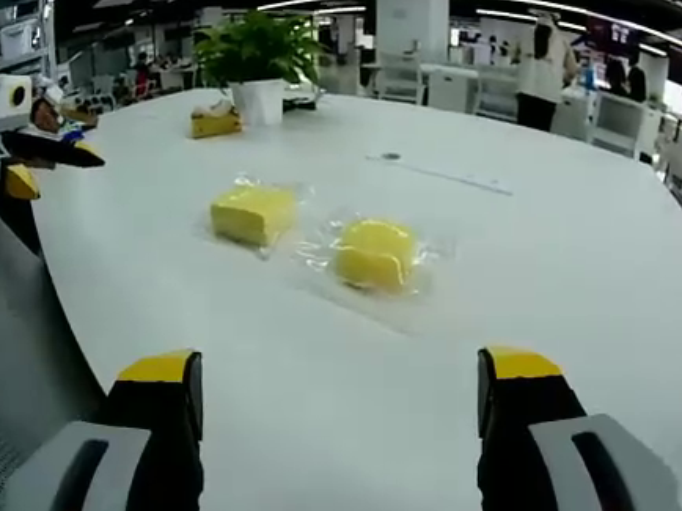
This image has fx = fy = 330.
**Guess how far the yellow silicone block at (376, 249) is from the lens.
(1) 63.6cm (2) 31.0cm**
(2)

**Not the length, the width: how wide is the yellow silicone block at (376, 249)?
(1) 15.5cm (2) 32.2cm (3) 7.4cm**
(3)

